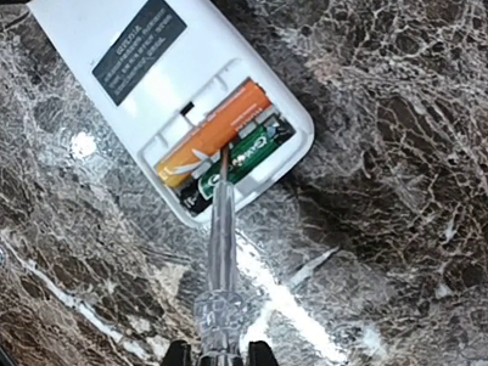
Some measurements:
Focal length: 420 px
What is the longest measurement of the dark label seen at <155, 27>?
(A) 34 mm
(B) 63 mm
A
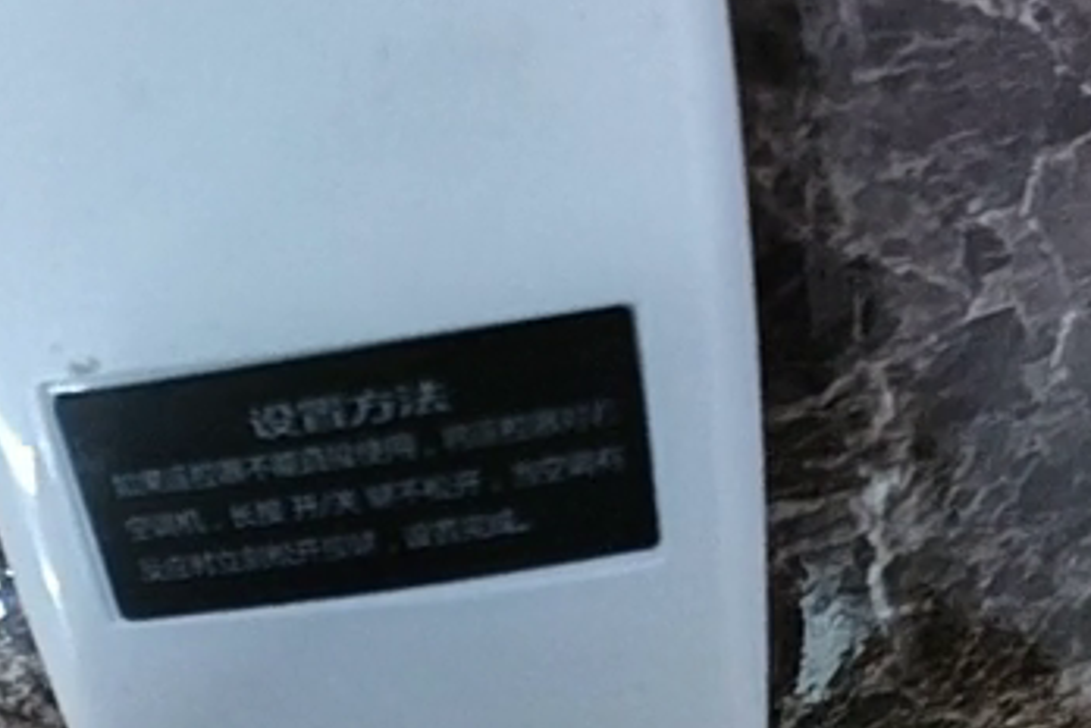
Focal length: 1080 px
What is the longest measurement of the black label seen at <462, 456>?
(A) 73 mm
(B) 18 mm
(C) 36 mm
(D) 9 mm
C
